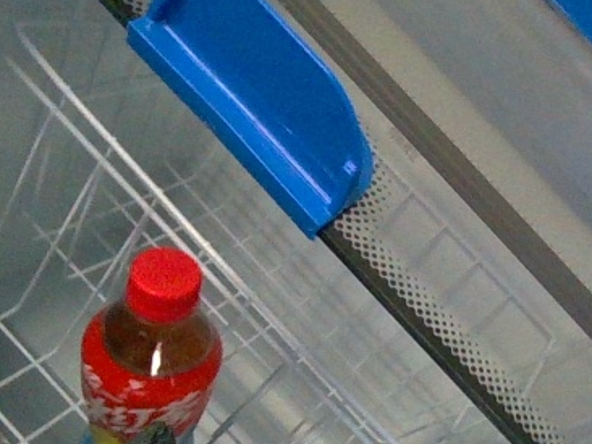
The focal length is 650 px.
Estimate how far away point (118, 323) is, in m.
0.28
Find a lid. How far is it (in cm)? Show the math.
Position in the image: (164, 283)
Edges: (157, 322), (169, 248)
Span in the image = √((169 - 157)² + (322 - 248)²) = 75 px
True span ≈ 3.2 cm
Distance from the camera = focal length · true span / span in the image = 650 · 3.2 / 75 = 27.7 cm
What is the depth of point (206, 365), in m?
0.29
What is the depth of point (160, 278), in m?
0.27
